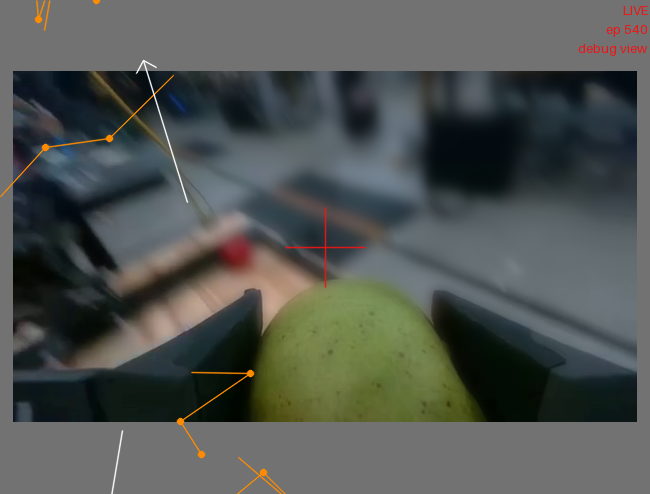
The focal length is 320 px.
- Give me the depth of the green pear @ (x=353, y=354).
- 7.2 cm
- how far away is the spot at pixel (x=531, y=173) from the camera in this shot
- 250.7 cm
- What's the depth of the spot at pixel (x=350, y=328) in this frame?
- 7.7 cm
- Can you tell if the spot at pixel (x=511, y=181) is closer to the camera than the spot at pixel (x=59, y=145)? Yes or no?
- No
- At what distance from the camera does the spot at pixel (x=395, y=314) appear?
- 8.3 cm
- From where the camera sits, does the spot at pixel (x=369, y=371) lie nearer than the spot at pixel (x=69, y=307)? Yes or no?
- Yes
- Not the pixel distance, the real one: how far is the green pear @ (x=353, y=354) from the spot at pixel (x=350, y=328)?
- 0.7 cm
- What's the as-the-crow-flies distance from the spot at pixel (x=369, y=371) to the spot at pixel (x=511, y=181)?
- 286.9 cm
